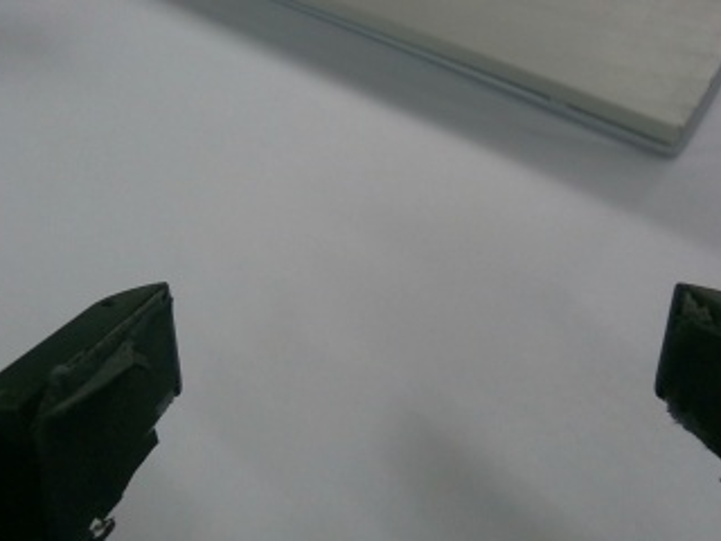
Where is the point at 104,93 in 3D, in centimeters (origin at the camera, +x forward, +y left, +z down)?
(27.6, 14.3, -9.9)

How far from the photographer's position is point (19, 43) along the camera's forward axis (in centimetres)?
31.2

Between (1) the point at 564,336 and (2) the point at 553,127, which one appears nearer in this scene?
(1) the point at 564,336

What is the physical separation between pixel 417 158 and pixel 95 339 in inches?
7.27

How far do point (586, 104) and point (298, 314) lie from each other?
0.169 metres

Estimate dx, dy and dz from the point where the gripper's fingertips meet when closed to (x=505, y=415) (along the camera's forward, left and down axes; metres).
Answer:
(0.043, -0.035, 0.040)

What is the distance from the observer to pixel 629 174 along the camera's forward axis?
217mm

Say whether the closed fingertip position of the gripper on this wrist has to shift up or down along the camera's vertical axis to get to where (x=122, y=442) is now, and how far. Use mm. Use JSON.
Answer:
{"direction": "down", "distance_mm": 18}

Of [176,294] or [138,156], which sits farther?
[138,156]

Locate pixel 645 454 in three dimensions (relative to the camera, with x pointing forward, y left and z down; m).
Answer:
(0.146, -0.087, 0.056)

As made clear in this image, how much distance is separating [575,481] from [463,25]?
0.779 ft

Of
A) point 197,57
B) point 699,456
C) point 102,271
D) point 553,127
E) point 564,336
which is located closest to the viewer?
point 699,456

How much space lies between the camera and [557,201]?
0.687 ft

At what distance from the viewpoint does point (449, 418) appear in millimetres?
156

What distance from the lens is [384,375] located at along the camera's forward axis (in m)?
0.167

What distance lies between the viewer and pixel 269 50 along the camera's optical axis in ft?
0.966

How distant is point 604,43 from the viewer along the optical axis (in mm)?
253

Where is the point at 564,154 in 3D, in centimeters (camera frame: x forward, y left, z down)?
(22.7, -9.6, -5.5)

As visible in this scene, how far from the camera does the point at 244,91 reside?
27.1 centimetres

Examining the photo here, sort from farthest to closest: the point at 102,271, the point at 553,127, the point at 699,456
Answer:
1. the point at 553,127
2. the point at 102,271
3. the point at 699,456

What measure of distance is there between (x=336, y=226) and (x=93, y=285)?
10.0cm

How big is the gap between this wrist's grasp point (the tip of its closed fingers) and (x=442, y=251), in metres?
0.089

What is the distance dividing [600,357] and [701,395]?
0.308 feet

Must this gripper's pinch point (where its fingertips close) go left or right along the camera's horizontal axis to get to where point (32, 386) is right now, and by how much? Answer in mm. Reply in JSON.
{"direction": "left", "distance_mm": 51}

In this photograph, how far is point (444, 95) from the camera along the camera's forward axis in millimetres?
258

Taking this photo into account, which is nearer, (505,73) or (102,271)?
(102,271)

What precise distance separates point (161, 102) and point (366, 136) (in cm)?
11.7
